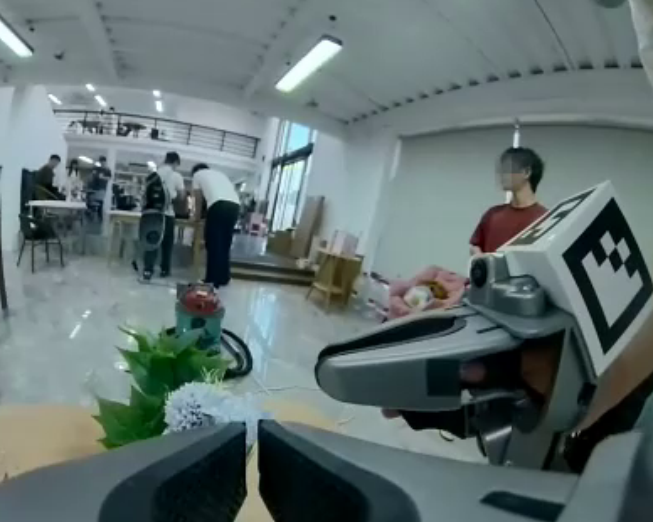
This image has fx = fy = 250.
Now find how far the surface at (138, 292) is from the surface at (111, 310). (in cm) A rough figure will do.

53 centimeters

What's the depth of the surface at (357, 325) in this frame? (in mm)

2940 millimeters

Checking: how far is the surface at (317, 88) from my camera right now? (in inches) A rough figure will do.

135 inches

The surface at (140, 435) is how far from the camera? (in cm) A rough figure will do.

24 centimeters

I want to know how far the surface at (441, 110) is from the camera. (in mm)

3087 millimeters

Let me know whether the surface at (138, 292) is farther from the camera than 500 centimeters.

No

